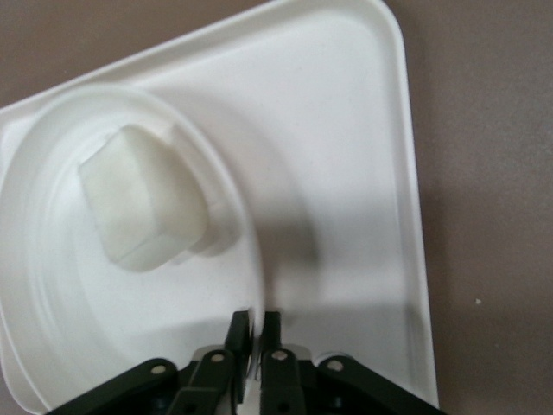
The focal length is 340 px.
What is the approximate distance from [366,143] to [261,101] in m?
0.06

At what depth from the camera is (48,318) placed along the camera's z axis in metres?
0.23

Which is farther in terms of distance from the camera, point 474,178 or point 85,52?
point 85,52

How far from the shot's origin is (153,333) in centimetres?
19.9

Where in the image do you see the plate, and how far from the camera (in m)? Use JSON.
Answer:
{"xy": [53, 285], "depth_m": 0.227}

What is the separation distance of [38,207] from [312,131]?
192mm

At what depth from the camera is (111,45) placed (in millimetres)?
205

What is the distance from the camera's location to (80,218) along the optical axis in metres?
0.22

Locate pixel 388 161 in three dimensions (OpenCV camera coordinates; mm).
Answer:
(45, -20, 137)

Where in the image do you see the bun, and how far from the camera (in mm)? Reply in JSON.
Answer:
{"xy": [142, 208], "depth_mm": 151}

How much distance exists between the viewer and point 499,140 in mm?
124

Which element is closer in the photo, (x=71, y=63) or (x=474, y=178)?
(x=474, y=178)

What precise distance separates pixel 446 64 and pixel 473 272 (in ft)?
0.27

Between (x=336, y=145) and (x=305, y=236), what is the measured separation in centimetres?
4.3

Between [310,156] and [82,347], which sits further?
[82,347]

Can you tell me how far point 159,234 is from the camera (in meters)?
0.15

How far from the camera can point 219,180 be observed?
17.2 cm

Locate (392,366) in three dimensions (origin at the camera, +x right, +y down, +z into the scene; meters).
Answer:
(0.049, 0.067, 0.142)

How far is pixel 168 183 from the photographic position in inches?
6.22
